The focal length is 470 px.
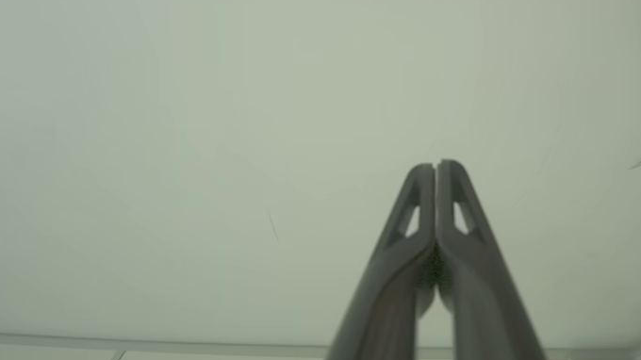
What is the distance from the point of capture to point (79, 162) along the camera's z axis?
941 mm

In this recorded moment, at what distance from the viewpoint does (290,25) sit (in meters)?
0.739

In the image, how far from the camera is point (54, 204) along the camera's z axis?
1.004 metres

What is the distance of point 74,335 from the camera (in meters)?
1.229

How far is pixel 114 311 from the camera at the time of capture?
1153 millimetres

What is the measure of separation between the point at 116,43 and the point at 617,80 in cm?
79.8

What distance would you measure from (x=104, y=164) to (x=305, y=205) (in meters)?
0.370

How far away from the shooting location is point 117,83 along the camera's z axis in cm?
84.1

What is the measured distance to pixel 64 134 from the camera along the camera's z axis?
2.993 feet

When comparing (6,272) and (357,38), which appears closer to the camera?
(357,38)

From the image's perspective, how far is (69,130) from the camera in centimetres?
90.9

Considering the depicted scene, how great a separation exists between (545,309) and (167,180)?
2.681 feet

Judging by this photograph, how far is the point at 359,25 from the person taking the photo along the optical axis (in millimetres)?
719

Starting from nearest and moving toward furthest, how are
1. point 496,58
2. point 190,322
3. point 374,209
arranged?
1. point 496,58
2. point 374,209
3. point 190,322

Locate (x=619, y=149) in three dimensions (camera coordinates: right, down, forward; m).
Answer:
(0.517, -0.056, 0.724)

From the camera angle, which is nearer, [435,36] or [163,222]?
[435,36]

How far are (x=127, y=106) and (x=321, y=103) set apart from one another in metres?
0.329

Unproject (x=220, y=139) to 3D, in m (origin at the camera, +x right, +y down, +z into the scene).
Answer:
(-0.169, -0.070, 0.861)

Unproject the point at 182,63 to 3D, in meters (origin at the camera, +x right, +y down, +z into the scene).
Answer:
(-0.214, -0.186, 0.803)

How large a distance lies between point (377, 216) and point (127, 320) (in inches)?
26.13

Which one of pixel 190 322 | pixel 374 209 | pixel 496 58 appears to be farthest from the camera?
pixel 190 322

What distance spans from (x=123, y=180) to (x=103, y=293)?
331 millimetres
